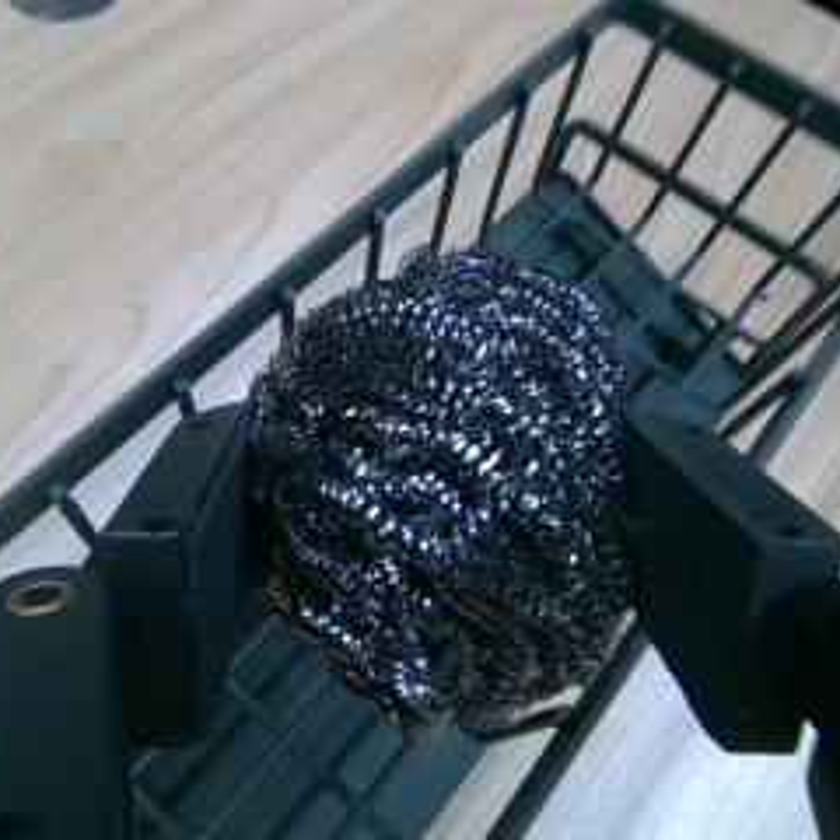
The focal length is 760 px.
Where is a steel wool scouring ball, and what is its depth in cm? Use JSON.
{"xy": [439, 498], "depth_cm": 8.4}
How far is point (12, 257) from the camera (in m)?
0.258
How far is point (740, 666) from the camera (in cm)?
7.4
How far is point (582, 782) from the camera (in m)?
0.200
